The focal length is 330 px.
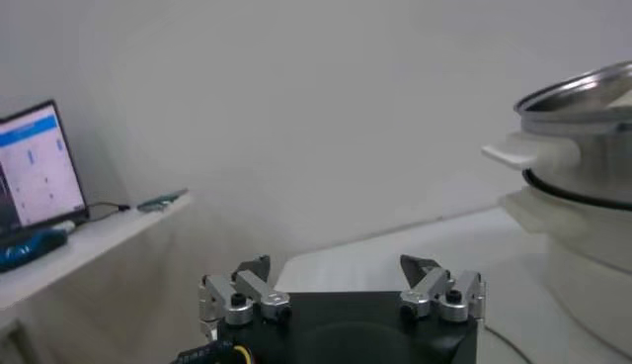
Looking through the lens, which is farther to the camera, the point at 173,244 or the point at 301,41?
the point at 173,244

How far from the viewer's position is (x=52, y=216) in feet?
2.24

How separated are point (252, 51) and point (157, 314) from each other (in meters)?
0.67

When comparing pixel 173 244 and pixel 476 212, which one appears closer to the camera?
pixel 476 212

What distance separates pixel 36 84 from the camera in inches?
27.46

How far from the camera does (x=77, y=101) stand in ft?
2.28

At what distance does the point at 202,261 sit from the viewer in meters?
0.76

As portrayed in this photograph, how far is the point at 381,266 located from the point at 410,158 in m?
0.21

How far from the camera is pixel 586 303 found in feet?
0.96

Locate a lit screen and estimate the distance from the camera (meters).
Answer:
(39, 162), 0.658 meters

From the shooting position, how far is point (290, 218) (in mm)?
694

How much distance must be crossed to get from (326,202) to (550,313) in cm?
41.5

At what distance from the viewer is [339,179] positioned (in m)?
0.66

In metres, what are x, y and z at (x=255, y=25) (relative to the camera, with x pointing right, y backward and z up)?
(-0.118, -0.598, 0.296)

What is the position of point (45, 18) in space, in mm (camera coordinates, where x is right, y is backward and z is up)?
(-556, -655, 338)

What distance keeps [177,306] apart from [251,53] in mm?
620

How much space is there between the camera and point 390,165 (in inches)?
24.97

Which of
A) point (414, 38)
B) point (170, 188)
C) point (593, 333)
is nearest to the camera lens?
point (593, 333)
